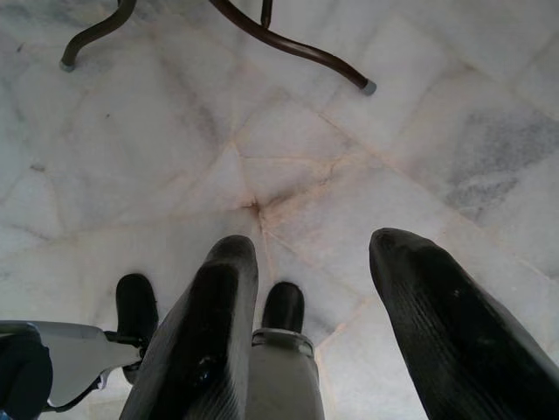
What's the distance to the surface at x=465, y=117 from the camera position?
Roughly 67.5 cm.
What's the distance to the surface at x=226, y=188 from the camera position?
Roughly 68.9 cm.
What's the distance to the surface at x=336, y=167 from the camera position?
Roughly 67.8 cm.
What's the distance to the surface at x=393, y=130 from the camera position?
Roughly 68.1 cm.
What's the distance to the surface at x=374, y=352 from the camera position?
Roughly 62.0 cm.
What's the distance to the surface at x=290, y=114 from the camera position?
Roughly 70.3 cm.
